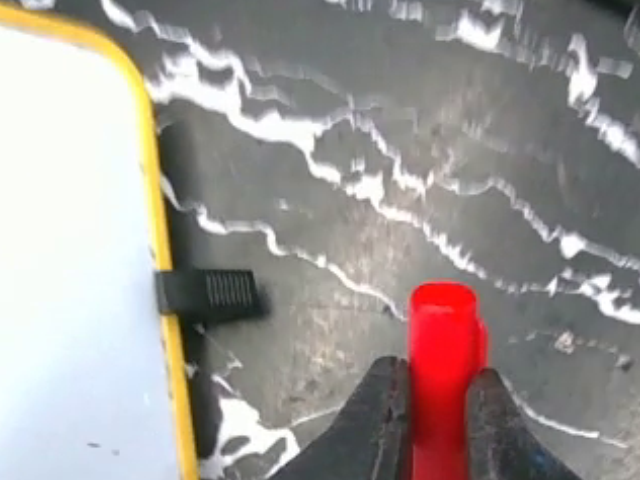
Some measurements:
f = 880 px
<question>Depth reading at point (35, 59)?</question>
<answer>25.6cm</answer>
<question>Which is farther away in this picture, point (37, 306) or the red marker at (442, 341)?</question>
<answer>point (37, 306)</answer>
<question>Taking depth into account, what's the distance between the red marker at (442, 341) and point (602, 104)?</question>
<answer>18.0cm</answer>
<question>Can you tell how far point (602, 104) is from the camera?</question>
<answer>28.8cm</answer>
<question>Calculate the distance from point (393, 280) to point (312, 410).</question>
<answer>4.9cm</answer>
